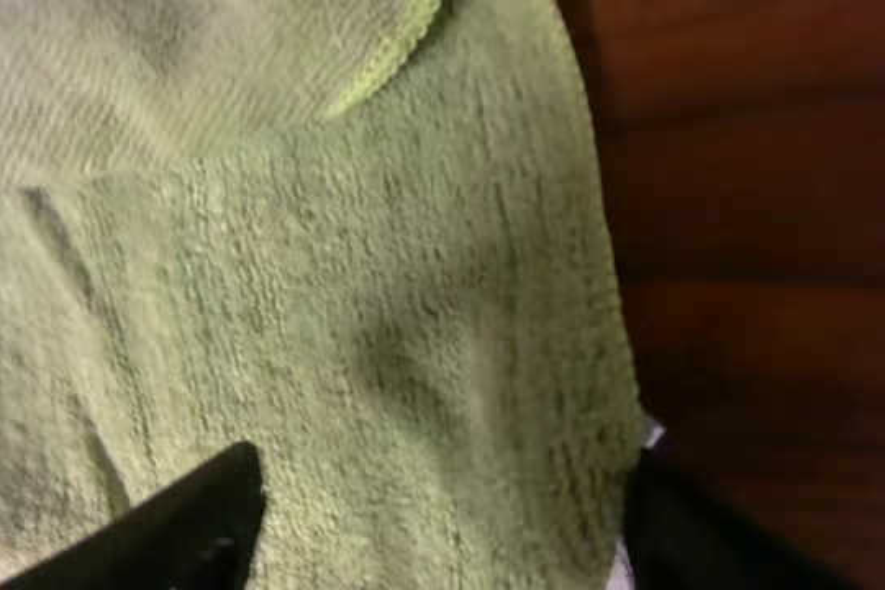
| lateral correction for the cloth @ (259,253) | 0.040 m left. |
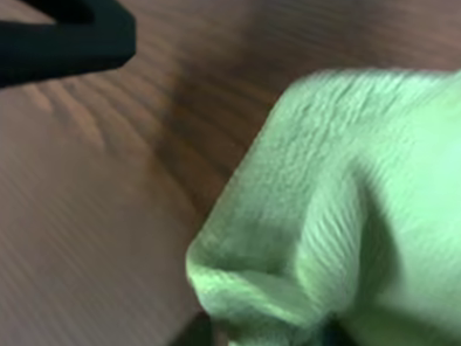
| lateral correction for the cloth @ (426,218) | 0.050 m right. |
